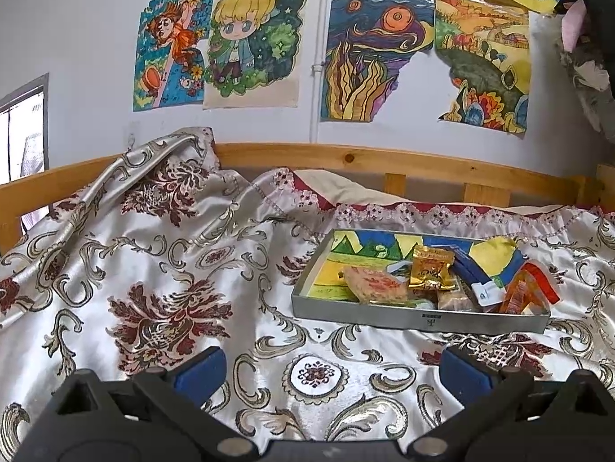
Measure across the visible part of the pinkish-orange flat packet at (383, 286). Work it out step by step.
True size ~ 8.2 cm
Opposite edges: (346, 283), (407, 288)
Size in the image = sqrt((407 - 346)**2 + (288 - 283)**2) = 61 px
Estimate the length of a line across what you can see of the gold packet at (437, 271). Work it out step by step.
True size ~ 6.1 cm
Opposite edges: (411, 268), (453, 274)
Size in the image = sqrt((453 - 411)**2 + (274 - 268)**2) = 42 px
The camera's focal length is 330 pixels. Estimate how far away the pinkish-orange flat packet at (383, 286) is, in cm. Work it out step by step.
Depth = focal length * true size / size in the image = 330 * 8.2 / 61 = 44.4 cm
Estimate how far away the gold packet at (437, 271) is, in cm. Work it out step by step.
Depth = focal length * true size / size in the image = 330 * 6.1 / 42 = 47.9 cm
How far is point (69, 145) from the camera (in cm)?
82.5
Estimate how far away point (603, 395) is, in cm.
6.6
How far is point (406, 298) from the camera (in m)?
0.43
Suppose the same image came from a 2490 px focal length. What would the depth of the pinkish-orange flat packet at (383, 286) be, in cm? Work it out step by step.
Depth = focal length * true size / size in the image = 2490 * 8.2 / 61 = 334.7 cm
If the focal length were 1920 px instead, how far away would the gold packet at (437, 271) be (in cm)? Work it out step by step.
Depth = focal length * true size / size in the image = 1920 * 6.1 / 42 = 278.9 cm
